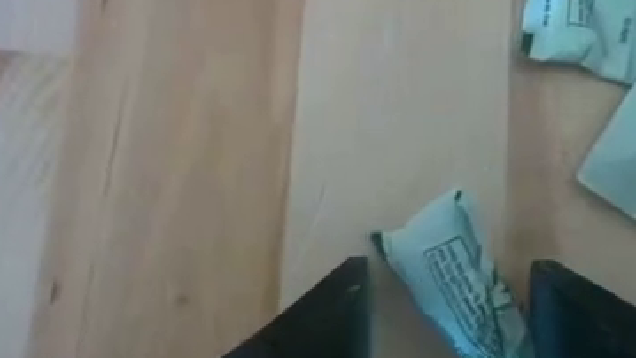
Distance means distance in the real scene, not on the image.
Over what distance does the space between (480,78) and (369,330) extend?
5.5 centimetres

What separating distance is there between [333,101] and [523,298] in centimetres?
5.4

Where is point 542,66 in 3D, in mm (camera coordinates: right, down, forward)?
(47, -24, 115)

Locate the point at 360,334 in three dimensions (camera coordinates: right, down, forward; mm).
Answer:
(7, 24, 87)

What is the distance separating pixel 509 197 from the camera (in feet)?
0.365

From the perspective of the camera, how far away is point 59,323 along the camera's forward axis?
110 mm

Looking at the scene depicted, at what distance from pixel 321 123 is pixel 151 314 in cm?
4.8

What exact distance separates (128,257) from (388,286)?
0.159ft

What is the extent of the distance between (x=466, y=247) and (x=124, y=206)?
2.53 inches

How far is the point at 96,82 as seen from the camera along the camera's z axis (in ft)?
0.380

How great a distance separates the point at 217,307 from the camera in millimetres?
110

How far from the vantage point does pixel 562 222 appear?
110 mm

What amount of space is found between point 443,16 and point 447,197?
3.8 centimetres

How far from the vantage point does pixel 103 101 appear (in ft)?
0.379

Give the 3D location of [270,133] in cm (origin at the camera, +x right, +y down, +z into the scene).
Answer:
(-0.9, -0.9, 11.4)

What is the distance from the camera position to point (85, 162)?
11.4 centimetres

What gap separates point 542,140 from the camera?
113 mm

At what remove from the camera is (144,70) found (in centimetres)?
11.6
